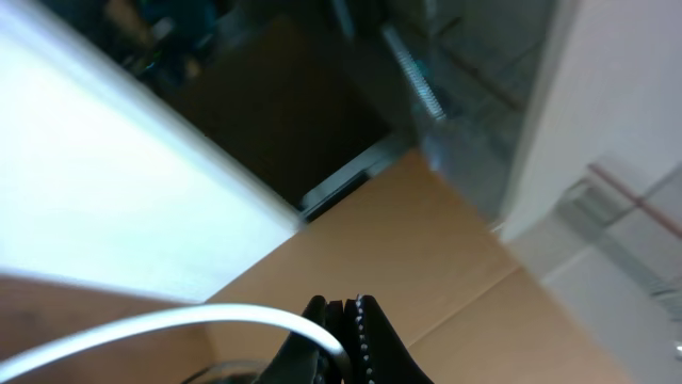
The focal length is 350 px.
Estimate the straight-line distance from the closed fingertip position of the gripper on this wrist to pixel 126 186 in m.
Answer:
0.607

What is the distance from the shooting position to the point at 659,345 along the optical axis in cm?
237.9

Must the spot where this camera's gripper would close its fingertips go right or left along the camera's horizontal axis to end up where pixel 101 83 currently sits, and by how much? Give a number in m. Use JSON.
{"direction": "left", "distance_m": 0.319}

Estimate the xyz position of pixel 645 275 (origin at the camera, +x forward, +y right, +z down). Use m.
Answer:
(2.399, 2.112, 0.584)

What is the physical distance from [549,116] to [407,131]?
72.9 cm

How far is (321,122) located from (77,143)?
66.2cm

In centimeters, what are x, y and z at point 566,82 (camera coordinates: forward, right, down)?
(118.5, 76.9, -37.9)

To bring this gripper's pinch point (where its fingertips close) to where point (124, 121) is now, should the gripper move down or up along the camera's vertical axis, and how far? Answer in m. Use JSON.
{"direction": "up", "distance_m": 0.137}

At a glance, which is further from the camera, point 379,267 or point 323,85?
point 323,85

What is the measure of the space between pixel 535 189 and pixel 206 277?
6.350ft

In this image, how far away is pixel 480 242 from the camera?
2.665 ft

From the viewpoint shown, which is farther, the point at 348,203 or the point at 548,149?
the point at 548,149

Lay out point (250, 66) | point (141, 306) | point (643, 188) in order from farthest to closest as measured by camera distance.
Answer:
point (643, 188)
point (250, 66)
point (141, 306)

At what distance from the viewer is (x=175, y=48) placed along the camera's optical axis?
2366 mm

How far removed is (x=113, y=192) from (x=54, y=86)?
0.206 meters

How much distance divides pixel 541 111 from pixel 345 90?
761mm

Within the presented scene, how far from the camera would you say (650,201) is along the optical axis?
2188mm

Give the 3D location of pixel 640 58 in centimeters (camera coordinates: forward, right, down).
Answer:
(134.9, 117.0, -52.8)

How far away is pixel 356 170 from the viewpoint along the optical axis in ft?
3.194

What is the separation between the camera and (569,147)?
5.893 feet

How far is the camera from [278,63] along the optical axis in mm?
1217

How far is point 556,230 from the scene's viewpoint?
9.345 feet

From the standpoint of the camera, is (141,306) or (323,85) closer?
(141,306)

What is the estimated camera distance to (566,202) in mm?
2785

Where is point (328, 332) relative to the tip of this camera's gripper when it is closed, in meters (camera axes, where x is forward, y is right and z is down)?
(-0.022, -0.002, -0.004)

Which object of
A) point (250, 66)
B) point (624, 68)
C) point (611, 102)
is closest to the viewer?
point (250, 66)

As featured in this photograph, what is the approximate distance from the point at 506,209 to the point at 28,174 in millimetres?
2192
